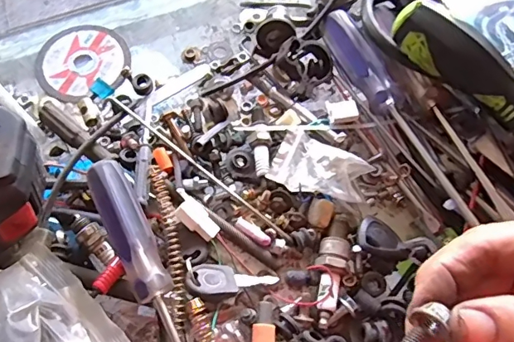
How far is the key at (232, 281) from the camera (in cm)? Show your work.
Endpoints: (185, 281), (279, 281)
Physical span ≈ 6.0 cm
Span in pixels = 279 - 185 = 94 px
Focal length ≈ 460 px
Depth = focal length × physical span / span in pixels = 460 × 6.0 / 94 = 29.4 cm
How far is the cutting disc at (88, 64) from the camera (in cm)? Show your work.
Endpoints: (35, 63), (130, 63)
Physical span ≈ 7.8 cm
Span in pixels = 130 - 35 = 95 px
Depth = focal length × physical span / span in pixels = 460 × 7.8 / 95 = 37.8 cm
